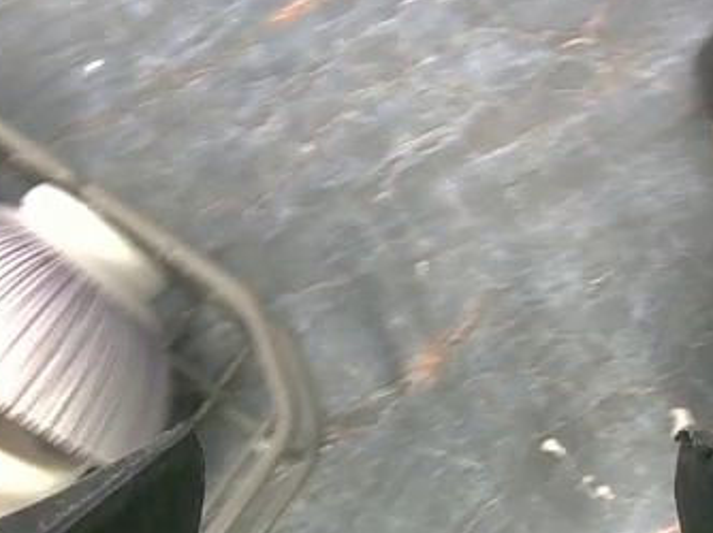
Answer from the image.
Q: How far to the left or right of where the gripper is pointing is the grey patterned bowl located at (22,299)?
Options: 0.109 m to the left | 0.109 m to the right
A: 0.109 m to the left
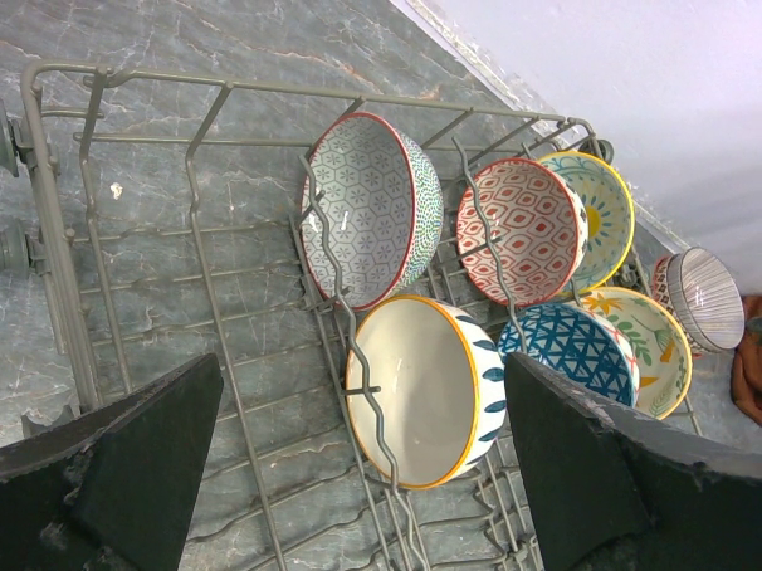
Q: How far to the left or right of where the gripper is pointing is the yellow floral bowl located at (657,338)?
Options: 0.243 m to the left | 0.243 m to the right
A: 0.243 m to the right
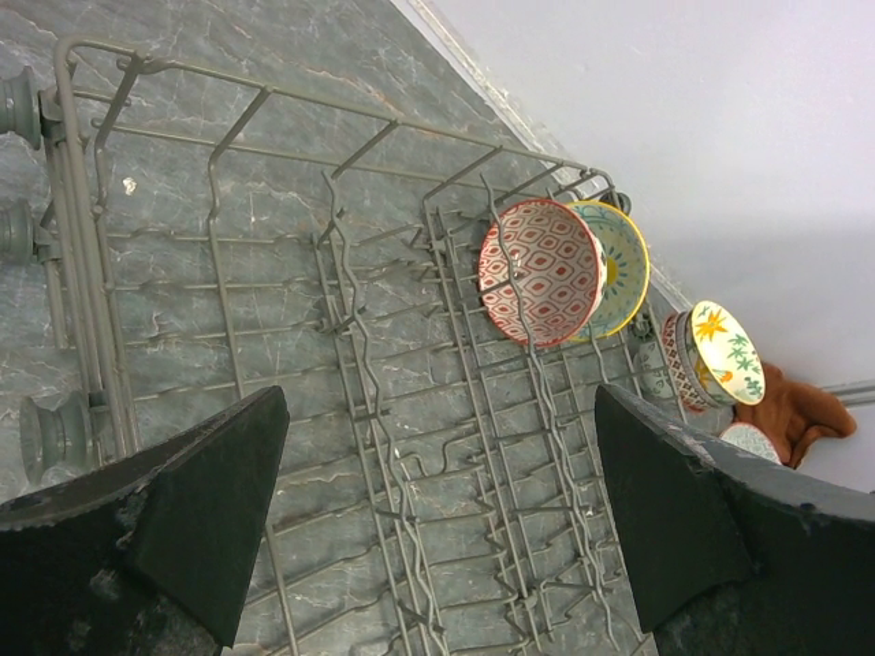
Q: How far to the left or right of where the gripper is pointing is the hexagon-patterned bowl located at (551,245)?
Options: 0.090 m to the left | 0.090 m to the right
A: 0.090 m to the right
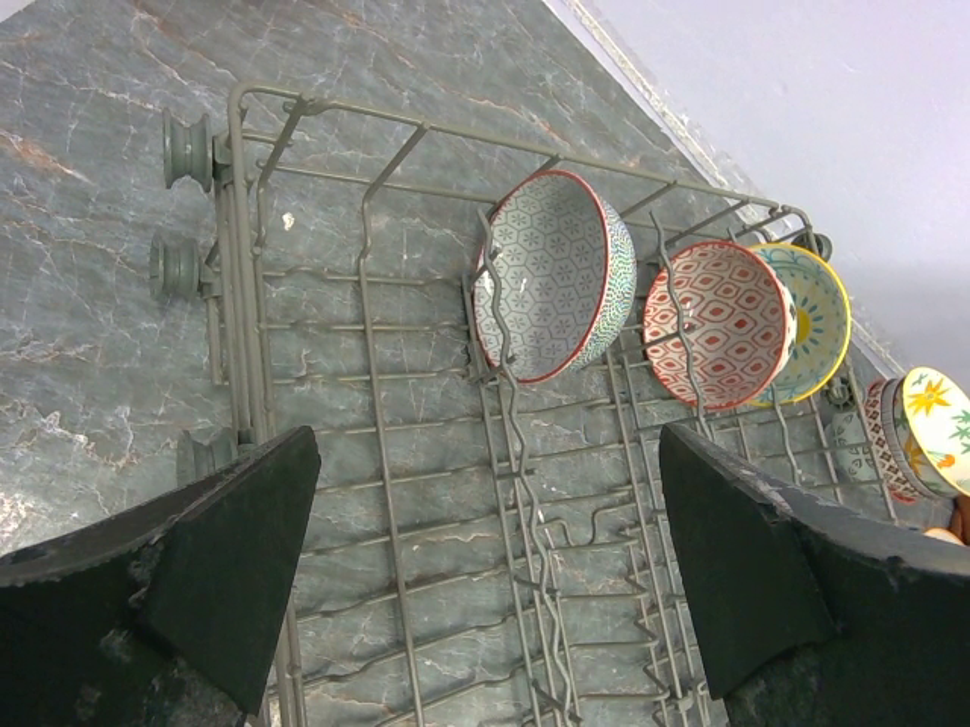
Q: How far to the left or right of where the gripper is pointing is the sunburst bowl located at (820,296)?
Options: 0.251 m to the right | 0.251 m to the left
A: 0.251 m to the right
